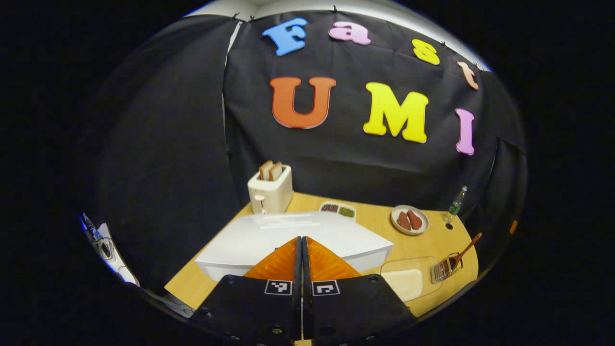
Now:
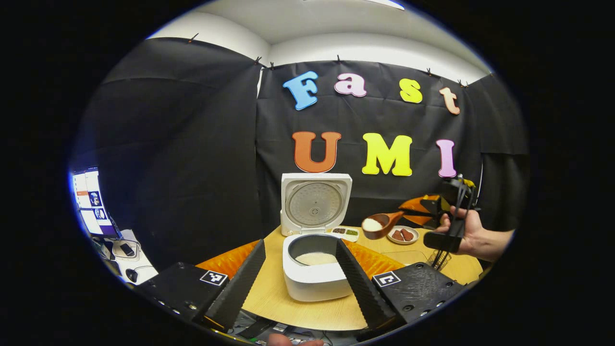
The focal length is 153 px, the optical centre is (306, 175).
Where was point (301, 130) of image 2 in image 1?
[282, 76]
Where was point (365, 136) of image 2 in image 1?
[369, 86]
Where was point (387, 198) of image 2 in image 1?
[394, 167]
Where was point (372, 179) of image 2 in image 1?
[375, 141]
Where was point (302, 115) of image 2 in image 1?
[285, 61]
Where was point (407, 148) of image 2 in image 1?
[422, 108]
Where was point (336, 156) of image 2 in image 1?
[328, 106]
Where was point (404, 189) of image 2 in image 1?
[415, 159]
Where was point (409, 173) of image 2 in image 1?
[423, 139]
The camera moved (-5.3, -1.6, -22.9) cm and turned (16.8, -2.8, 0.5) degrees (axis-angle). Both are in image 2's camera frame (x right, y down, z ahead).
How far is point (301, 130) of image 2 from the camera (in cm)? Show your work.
In image 1: (282, 76)
Lens distortion: too large to triangulate
Depth by eye ≈ 94.2 cm
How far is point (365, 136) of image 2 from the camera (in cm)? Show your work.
In image 1: (369, 86)
Lens distortion: too large to triangulate
Depth by eye ≈ 86.0 cm
